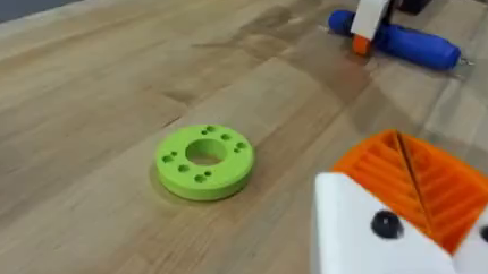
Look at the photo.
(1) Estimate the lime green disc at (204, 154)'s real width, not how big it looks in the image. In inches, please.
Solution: around 3.4 inches
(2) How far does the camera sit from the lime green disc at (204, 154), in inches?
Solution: around 15.7 inches
